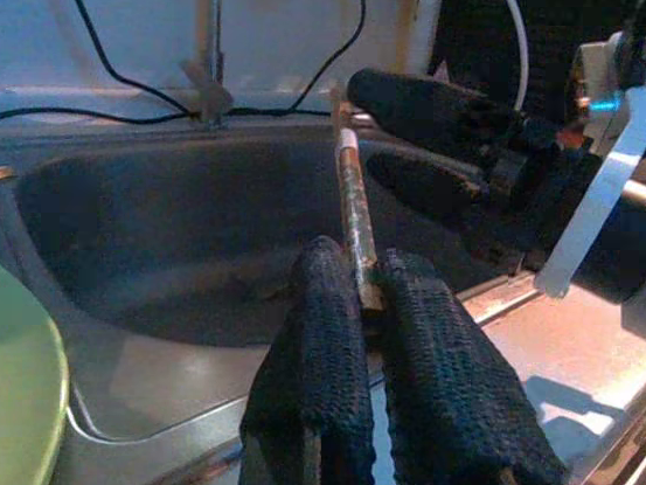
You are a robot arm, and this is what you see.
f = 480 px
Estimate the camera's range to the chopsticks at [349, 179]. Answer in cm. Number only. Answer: 13.8
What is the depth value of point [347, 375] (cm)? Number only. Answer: 6.3
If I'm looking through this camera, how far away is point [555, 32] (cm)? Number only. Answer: 52.3
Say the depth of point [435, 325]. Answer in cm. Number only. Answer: 7.1
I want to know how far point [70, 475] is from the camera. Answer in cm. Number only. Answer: 15.1
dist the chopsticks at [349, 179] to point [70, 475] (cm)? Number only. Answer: 12.9
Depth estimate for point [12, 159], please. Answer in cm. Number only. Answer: 40.0
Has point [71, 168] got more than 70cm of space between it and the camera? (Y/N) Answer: N.
